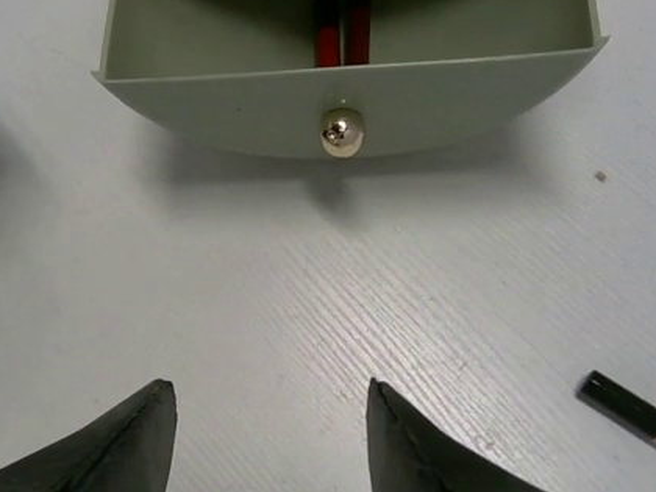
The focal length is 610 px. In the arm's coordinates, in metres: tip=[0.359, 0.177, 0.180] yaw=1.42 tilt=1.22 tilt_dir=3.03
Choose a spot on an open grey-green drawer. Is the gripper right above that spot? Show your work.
Open grey-green drawer: pixel (467, 86)
Spot straight below the gripper: (321, 469)
Offset right in the picture ≈ 0.072 m
Offset up in the picture ≈ 0.154 m
Picture right, in the arm's axes = (cos(yaw), sin(yaw)) = (cos(1.42), sin(1.42)) = (0.150, 0.989)
Picture up, in the arm's axes = (-sin(yaw), cos(yaw)) = (-0.989, 0.150)
Move = offset right · picture right + offset up · picture up = 0.072 · (0.150, 0.989) + 0.154 · (-0.989, 0.150) = (-0.142, 0.094) m
New position = tip + move = (0.359, 0.177) + (-0.142, 0.094) = (0.217, 0.271) m
Length of the move = √((-0.142)² + 0.094²) = 0.170 m
Lined up (within 0.02 m)? 0.170 ≥ 0.02, so no
